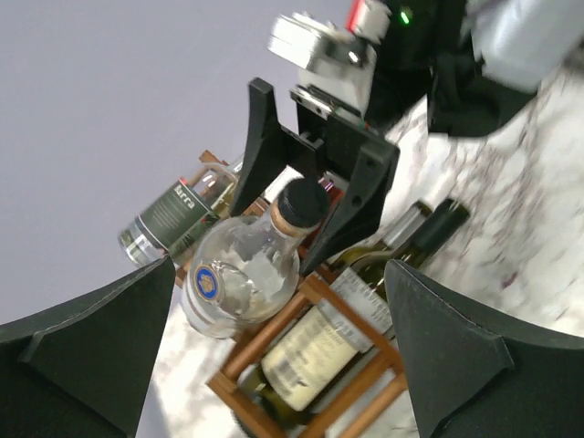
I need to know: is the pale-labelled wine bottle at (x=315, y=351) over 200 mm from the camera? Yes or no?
Yes.

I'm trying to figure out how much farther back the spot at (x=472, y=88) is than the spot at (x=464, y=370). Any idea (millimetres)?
200 mm.

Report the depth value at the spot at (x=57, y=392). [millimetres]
77 mm.

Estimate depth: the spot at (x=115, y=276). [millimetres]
697 mm.

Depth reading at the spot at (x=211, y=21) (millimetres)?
618 mm.

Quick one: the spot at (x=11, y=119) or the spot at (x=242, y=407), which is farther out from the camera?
The spot at (x=11, y=119).

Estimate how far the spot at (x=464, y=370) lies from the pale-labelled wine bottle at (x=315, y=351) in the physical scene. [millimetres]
251 mm.

